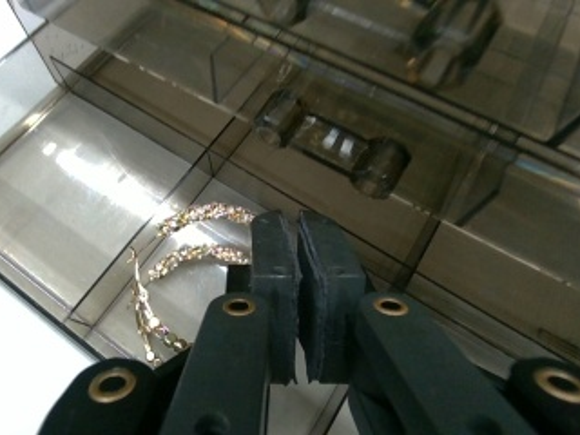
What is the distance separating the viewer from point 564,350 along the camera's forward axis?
0.127 meters

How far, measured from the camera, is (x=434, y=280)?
5.22 inches

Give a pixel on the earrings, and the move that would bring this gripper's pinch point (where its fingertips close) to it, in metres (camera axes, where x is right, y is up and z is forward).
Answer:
(178, 263), offset (-0.036, -0.009, 0.015)

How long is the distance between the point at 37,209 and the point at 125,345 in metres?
0.060

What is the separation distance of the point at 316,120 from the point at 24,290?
0.351ft

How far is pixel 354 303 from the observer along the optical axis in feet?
0.249

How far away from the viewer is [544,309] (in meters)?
0.132

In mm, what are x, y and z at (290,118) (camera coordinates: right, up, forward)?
(0, 22, 90)

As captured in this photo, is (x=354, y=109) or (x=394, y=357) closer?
(x=394, y=357)

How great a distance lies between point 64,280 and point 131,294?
23 millimetres

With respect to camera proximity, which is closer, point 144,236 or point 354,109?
point 354,109

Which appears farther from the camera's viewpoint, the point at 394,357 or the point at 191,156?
the point at 191,156

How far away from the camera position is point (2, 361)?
0.111 metres

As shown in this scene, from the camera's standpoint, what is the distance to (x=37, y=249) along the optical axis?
0.126m

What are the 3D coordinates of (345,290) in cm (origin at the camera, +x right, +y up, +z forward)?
(1.0, -1.4, 7.5)

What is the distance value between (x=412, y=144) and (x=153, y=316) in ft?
0.294

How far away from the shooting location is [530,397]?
0.179ft

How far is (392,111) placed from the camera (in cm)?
8.0
